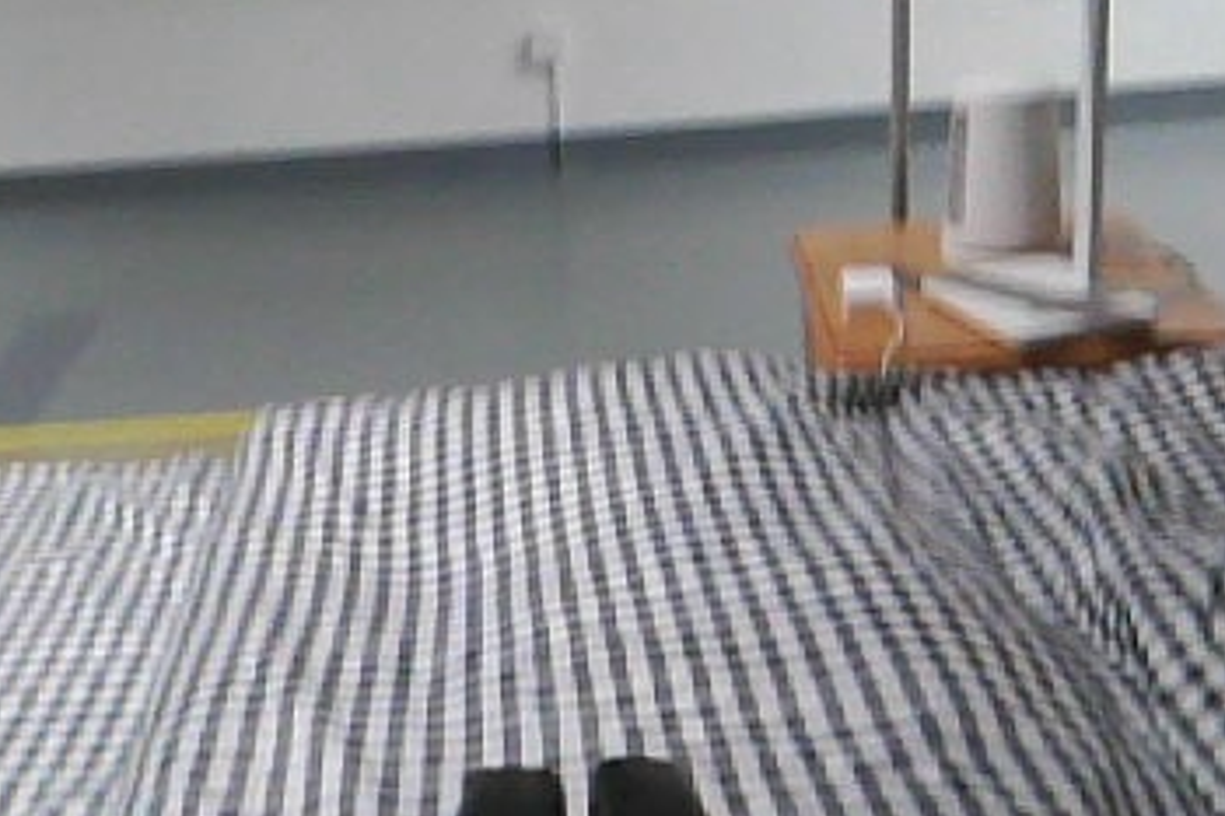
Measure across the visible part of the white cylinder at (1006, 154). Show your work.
Physical span ≈ 16.5 cm
Edges: (1006, 92), (1006, 250)
Span in the image = 250 - 92 = 158 px
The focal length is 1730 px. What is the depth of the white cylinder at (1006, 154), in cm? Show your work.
Depth = focal length · physical span / span in the image = 1730 · 16.5 / 158 = 180.7 cm
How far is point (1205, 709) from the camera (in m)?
0.908
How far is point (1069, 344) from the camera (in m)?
1.628
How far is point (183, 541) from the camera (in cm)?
135.6
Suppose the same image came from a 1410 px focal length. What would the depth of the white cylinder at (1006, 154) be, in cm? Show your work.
Depth = focal length · physical span / span in the image = 1410 · 16.5 / 158 = 147.2 cm
